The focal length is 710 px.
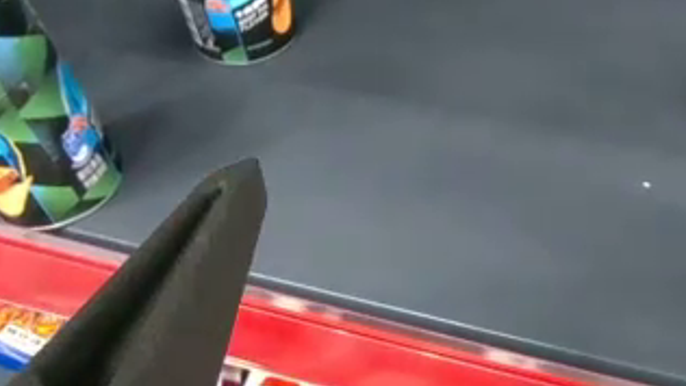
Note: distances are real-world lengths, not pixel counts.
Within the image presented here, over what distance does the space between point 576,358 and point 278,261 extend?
0.146 meters

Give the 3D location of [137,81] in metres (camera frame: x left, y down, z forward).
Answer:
(0.121, -0.068, 0.465)

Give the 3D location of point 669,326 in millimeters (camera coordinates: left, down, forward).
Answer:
(-141, 58, 288)

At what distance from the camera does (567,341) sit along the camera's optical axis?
0.292 metres

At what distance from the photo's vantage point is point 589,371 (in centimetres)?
28.4

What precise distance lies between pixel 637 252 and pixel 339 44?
0.234m

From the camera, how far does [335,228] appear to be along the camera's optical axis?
1.168ft

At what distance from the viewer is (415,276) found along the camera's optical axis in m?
0.329

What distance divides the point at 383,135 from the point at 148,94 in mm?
149

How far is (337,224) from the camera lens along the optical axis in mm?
358

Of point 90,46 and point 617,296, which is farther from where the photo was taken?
point 90,46

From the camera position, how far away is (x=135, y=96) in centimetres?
45.5

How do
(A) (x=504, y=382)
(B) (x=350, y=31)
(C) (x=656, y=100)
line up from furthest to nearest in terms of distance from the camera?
(B) (x=350, y=31)
(C) (x=656, y=100)
(A) (x=504, y=382)

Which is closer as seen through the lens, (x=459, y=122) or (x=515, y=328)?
(x=515, y=328)

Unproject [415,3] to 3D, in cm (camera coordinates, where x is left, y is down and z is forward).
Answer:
(-5.0, -12.8, 48.1)

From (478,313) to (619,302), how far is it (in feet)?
0.208

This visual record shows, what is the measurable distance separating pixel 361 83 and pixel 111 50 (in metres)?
0.171

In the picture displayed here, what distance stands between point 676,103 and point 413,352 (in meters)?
0.212

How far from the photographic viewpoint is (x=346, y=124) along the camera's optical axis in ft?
1.338

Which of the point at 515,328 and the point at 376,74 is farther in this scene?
the point at 376,74

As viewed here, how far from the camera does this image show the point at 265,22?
44.3 centimetres

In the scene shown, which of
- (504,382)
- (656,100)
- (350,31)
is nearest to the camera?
(504,382)

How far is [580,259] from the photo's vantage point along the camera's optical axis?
0.319 m
